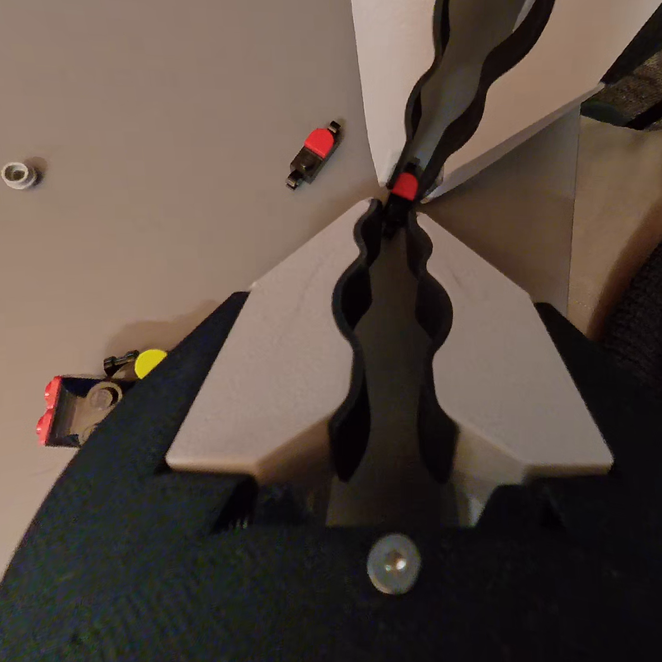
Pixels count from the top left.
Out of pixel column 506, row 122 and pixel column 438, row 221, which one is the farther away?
pixel column 438, row 221
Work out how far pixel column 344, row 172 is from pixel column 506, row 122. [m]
~0.061 meters
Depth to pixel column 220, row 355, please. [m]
~0.088 meters
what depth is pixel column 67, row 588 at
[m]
~0.063 meters
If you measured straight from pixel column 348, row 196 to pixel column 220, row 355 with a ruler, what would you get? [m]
~0.082 meters
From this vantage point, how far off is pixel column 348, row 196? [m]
~0.148 meters
